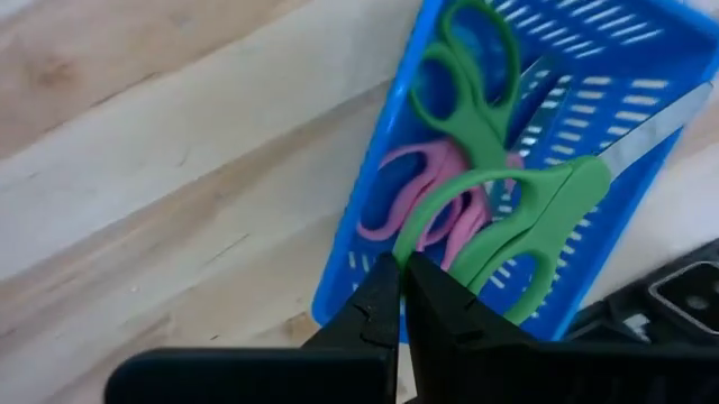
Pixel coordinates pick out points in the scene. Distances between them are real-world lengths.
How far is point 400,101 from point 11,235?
187 millimetres

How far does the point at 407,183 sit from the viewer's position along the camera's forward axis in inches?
7.15

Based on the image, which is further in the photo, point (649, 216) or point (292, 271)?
point (649, 216)

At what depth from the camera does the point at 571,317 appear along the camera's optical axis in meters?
0.16

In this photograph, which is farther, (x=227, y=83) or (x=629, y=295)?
(x=629, y=295)

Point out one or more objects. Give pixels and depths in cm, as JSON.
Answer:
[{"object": "blade", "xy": [664, 112], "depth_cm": 12.5}]

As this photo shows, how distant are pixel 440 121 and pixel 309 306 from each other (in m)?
0.12

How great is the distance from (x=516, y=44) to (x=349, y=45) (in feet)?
0.25

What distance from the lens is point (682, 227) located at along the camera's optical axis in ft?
0.78

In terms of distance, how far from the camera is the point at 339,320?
66 mm

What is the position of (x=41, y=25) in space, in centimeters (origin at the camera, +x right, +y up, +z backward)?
(-12.7, 7.1, -14.2)

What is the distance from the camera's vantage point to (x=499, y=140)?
168 mm

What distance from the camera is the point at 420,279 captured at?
85mm

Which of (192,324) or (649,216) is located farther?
(649,216)

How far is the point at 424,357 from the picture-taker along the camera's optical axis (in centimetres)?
7.5

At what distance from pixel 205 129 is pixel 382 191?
8.8cm

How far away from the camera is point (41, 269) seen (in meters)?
0.17

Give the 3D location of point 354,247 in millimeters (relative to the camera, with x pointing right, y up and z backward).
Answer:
(-4, -21, -186)
